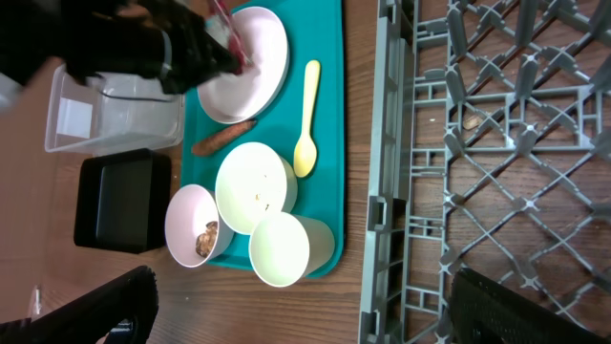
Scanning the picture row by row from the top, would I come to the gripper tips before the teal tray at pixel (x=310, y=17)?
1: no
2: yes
1: no
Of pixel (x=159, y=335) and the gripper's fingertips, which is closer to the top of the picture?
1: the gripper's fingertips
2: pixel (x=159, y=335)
1: the gripper's fingertips
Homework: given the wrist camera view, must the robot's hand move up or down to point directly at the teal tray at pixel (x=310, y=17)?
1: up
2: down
1: up
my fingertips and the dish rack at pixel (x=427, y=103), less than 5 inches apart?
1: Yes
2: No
2: No
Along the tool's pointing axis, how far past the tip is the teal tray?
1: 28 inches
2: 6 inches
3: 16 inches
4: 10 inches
3: 16 inches
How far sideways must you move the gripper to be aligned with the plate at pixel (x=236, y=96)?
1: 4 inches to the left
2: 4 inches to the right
1: 4 inches to the left
